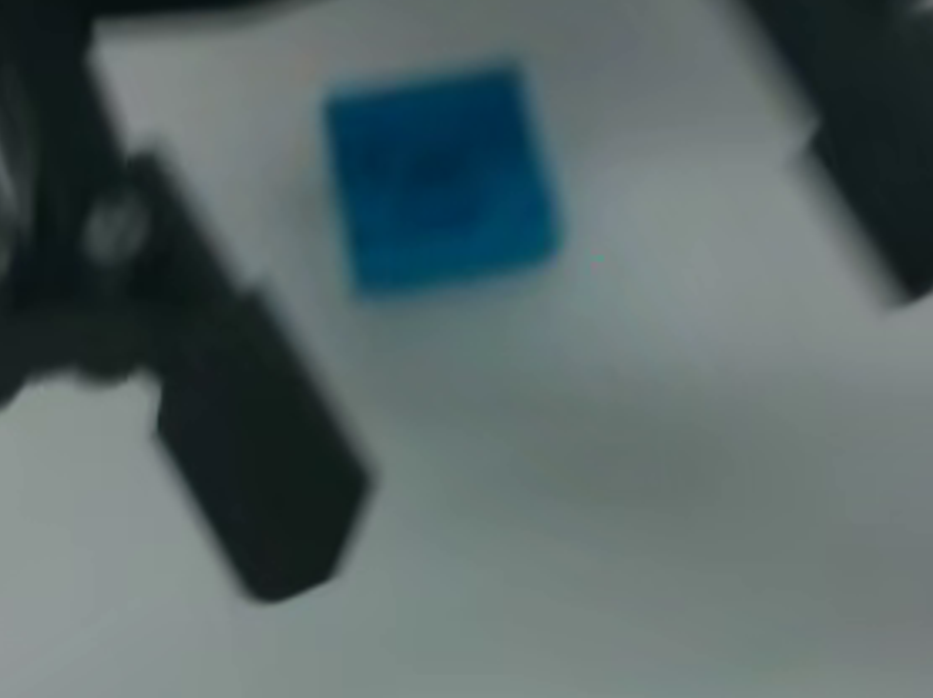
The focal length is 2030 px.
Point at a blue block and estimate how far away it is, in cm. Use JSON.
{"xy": [444, 189], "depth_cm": 29.5}
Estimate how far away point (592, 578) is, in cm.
27.8
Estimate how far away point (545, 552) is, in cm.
28.1
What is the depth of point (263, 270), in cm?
30.7
